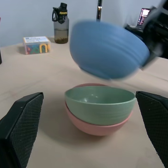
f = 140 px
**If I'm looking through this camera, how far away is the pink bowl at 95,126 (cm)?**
about 21.8 cm

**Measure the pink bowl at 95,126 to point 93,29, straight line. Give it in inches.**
about 5.7 in

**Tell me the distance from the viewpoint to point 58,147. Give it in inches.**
about 9.4 in

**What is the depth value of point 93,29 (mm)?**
about 189 mm

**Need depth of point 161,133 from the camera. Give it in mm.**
about 74 mm

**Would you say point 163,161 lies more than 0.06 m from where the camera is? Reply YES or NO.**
YES

